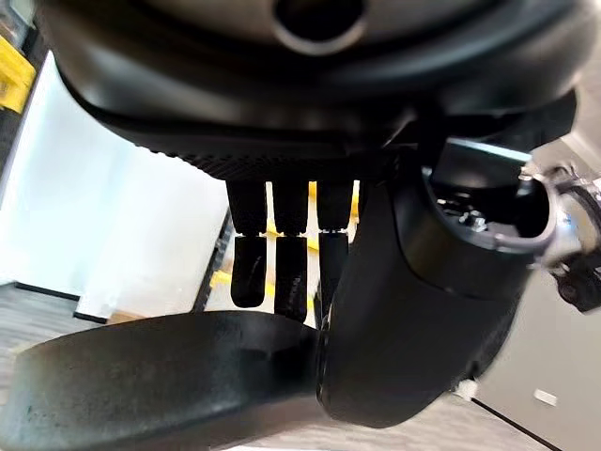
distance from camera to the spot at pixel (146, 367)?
4.4 in.

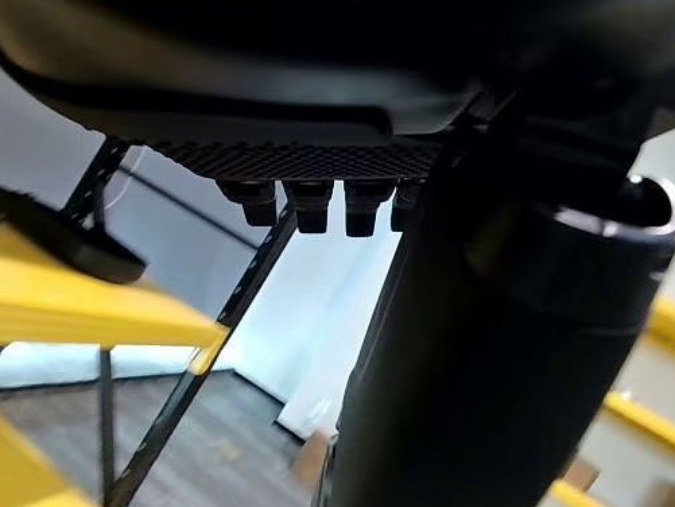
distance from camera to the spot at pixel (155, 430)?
29.4 in.

